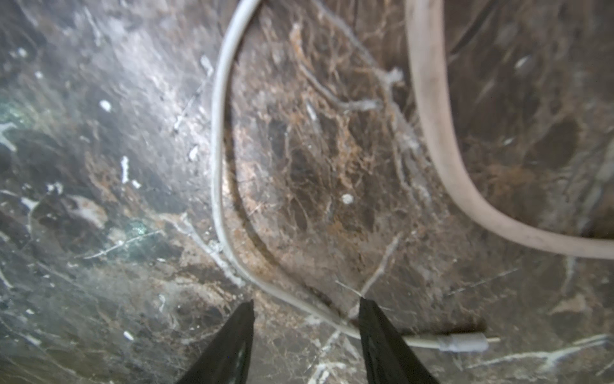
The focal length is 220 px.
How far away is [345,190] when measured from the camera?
0.080m

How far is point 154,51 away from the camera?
6.2cm

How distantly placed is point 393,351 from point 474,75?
81 millimetres

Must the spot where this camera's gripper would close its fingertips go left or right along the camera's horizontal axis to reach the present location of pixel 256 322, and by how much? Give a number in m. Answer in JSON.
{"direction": "left", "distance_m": 0.027}

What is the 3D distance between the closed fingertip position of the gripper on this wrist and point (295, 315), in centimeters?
1.9

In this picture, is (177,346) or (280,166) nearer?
(280,166)

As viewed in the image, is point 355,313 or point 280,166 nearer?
point 280,166

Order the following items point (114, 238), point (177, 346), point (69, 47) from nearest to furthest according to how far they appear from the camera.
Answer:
point (69, 47)
point (114, 238)
point (177, 346)

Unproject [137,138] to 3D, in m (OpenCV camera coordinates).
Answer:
(-0.058, -0.017, 0.073)

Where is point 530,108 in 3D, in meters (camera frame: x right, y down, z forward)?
(0.070, -0.024, 0.067)

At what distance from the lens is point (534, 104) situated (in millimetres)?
67

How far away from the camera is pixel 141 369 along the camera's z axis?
0.446ft

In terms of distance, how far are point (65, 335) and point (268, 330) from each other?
117mm

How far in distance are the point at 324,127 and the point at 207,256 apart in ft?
0.237

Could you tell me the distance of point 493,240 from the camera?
0.290ft

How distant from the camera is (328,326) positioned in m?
0.114

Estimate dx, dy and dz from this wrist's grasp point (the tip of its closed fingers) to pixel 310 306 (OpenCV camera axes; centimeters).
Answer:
(0.2, 0.3, 1.2)

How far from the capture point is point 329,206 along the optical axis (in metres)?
0.083

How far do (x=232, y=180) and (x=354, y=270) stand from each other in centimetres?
6.4

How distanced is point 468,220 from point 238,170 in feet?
0.297

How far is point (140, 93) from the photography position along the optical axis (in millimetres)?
67

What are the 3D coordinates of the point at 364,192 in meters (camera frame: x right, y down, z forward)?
(0.022, 0.000, 0.080)

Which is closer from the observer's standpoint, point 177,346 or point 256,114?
point 256,114

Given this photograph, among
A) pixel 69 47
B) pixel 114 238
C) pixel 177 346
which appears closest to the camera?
pixel 69 47

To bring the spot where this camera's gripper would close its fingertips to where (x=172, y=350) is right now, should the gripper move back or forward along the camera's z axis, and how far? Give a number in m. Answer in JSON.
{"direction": "forward", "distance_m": 0.031}

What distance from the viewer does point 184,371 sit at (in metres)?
0.136
